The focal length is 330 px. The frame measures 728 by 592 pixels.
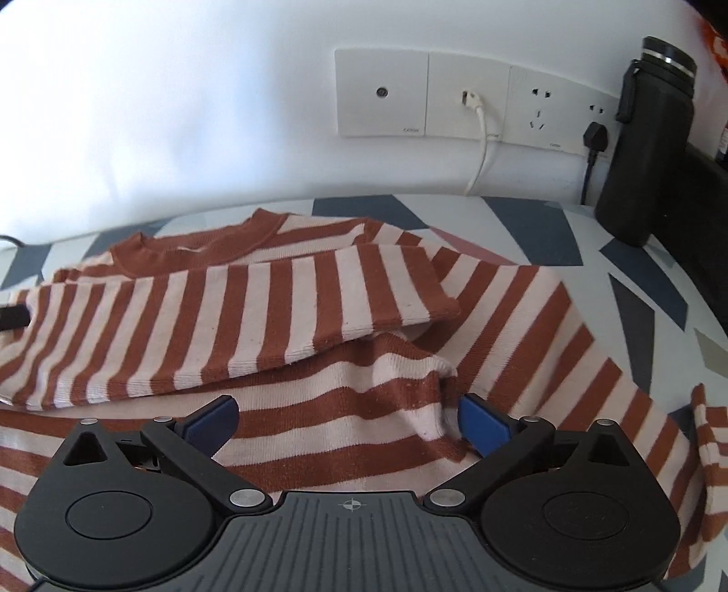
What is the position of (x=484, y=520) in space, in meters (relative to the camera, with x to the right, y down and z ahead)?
(0.024, 0.035, 0.048)

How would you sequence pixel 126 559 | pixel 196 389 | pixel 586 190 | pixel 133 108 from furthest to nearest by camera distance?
pixel 586 190 > pixel 133 108 > pixel 196 389 > pixel 126 559

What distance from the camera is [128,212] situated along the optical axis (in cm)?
32.4

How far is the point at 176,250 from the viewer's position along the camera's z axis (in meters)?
0.270

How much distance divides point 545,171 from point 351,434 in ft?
1.174

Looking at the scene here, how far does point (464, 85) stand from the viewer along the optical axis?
0.256 metres

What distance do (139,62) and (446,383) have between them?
0.378m

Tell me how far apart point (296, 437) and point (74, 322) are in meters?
0.215

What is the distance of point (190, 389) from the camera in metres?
0.186

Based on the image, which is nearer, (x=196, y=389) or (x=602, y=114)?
(x=196, y=389)

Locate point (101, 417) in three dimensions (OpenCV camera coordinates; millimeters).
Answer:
(-155, 64, 167)

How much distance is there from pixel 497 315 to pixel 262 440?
6.37 inches

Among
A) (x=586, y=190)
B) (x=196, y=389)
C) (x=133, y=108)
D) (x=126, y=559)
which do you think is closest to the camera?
(x=126, y=559)

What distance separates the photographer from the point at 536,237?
0.286m

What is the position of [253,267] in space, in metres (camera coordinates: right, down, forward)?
(-0.071, -0.037, 0.251)

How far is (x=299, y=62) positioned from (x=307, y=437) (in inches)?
11.76

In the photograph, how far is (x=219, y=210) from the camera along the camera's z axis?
329mm

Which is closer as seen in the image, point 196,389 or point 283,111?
point 196,389

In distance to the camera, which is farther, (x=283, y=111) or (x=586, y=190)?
(x=586, y=190)

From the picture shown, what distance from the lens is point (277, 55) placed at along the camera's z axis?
0.765 feet

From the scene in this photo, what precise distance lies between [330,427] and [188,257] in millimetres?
192

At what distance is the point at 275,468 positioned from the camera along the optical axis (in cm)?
15.4

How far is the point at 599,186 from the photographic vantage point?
0.319 metres
